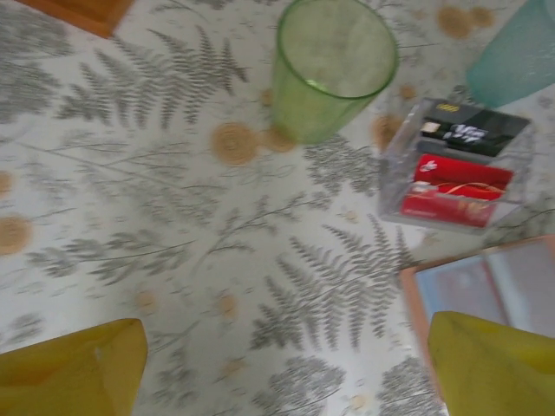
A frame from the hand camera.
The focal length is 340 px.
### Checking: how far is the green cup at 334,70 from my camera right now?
288 millimetres

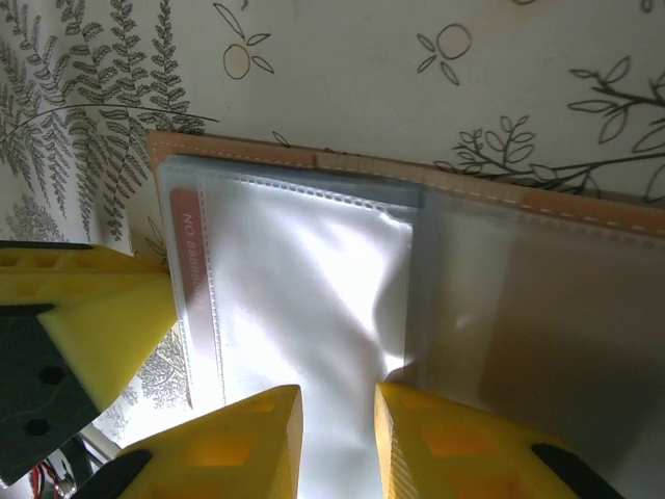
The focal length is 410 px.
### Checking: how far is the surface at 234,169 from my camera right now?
98 millimetres

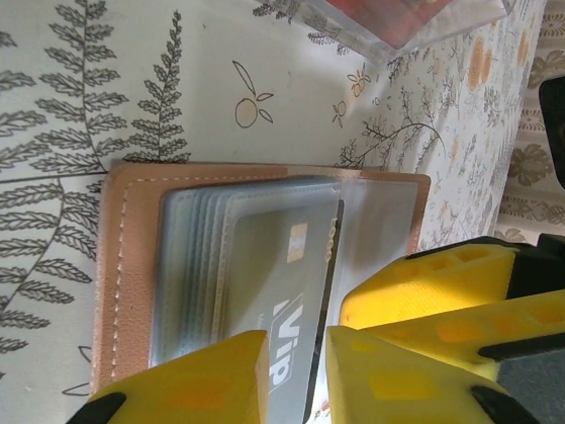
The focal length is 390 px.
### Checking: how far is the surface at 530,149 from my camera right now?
605 millimetres

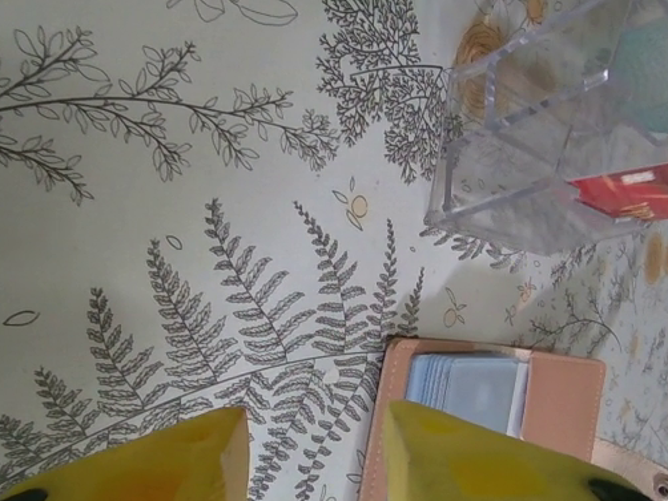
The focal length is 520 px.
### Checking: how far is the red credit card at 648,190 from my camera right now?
186 millimetres

